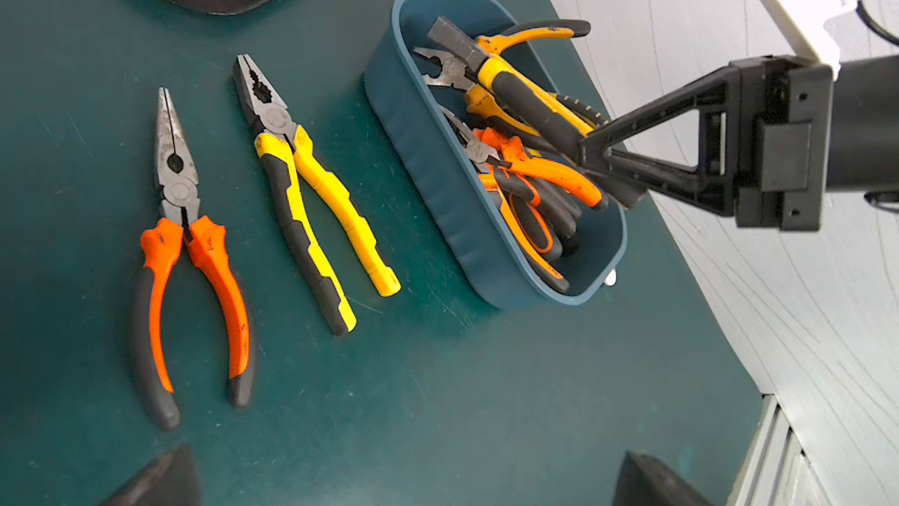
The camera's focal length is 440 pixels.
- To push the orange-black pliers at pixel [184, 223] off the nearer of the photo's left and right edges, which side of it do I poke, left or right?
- Right.
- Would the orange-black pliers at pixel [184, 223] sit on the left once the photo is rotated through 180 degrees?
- No.
